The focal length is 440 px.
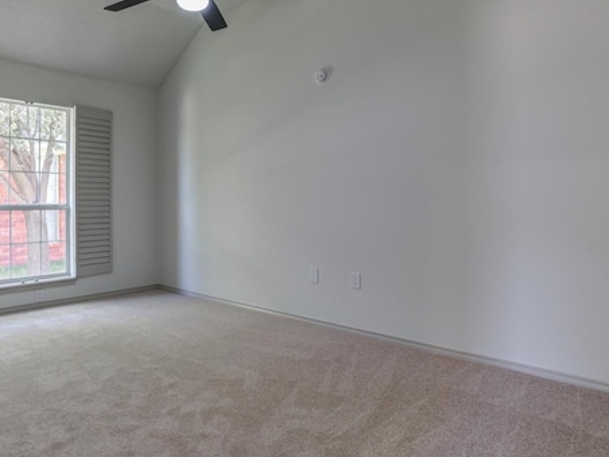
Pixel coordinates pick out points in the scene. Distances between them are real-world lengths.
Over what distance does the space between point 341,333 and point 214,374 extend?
1219mm

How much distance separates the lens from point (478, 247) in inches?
118

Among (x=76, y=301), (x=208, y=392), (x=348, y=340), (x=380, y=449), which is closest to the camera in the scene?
(x=380, y=449)

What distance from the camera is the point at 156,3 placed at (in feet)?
13.6

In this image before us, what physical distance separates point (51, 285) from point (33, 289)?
186 mm

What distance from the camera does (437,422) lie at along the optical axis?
225cm

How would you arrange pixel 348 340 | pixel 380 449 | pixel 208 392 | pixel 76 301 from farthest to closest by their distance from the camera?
pixel 76 301 → pixel 348 340 → pixel 208 392 → pixel 380 449

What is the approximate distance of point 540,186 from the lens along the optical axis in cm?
276

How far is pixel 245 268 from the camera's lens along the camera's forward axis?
441 cm

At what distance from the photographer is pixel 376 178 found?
3.44m

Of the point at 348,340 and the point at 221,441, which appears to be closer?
the point at 221,441

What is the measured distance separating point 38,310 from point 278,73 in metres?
3.34

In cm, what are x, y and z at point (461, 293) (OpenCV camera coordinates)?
(105, 43, 308)

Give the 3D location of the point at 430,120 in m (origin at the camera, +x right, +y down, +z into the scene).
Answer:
(0.89, -0.77, 3.14)

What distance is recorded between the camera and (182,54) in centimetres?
498

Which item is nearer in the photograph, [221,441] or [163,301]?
[221,441]

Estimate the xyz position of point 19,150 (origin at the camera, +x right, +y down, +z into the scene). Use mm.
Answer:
(-2945, -807, 4318)

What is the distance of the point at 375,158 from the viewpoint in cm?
343

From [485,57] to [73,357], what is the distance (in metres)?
3.45

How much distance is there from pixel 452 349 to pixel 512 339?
0.40 metres

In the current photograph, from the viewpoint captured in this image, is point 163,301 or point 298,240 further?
point 163,301

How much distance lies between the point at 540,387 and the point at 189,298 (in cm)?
345

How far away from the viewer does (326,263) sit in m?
3.79
